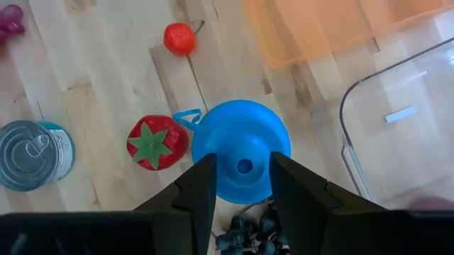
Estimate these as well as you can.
Reading the image line by line, starting at the top like a page of text, which of the small red fruit located at 179,32 or the tomato located at 158,139 comes earlier?
A. the tomato
B. the small red fruit
B
If a banner gradually covered the image from the bottom up, which of the small red fruit located at 179,32 or the tomato located at 158,139 would be hidden first?
A. the tomato
B. the small red fruit
A
